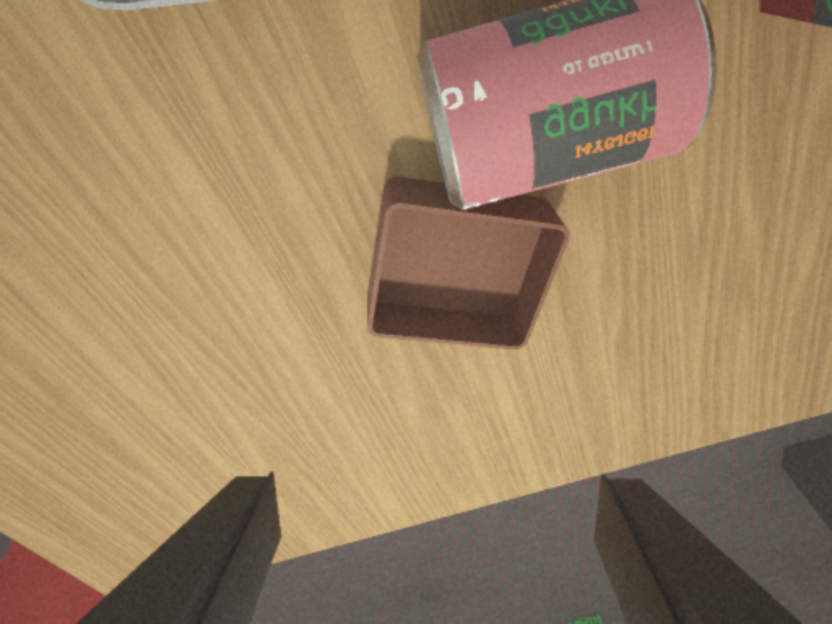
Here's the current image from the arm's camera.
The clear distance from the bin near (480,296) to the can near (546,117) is 0.6 centimetres.
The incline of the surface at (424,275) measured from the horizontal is 0 deg.
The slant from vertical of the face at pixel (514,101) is 66 deg.
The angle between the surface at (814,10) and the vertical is 0 deg.
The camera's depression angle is 53 deg.
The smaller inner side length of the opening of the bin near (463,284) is 8.2 centimetres.
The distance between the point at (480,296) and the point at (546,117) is 15.2 centimetres.
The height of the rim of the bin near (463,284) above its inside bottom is 3.3 centimetres.
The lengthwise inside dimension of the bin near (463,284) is 9.5 centimetres.
